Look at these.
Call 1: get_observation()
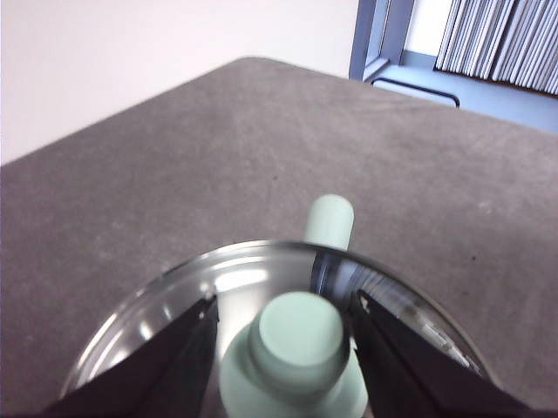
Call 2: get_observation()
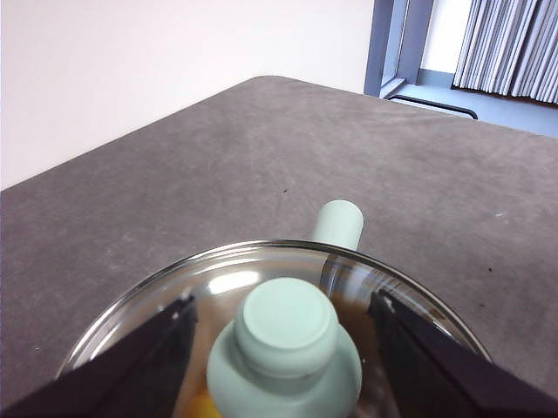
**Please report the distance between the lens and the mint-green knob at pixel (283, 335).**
110 mm

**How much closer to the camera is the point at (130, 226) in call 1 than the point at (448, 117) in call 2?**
280 mm

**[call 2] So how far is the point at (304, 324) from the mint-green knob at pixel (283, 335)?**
7 mm

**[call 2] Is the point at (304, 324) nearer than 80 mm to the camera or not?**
no

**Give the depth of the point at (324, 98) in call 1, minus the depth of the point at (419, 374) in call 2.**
617 mm

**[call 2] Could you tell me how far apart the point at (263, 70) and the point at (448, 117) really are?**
407 mm

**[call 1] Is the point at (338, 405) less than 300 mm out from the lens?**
yes

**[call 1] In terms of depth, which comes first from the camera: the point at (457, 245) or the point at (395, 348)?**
the point at (395, 348)

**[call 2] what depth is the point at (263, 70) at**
879 mm

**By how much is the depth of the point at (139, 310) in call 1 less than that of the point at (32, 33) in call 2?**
294 mm

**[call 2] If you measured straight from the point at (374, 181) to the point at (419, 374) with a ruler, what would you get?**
455 mm

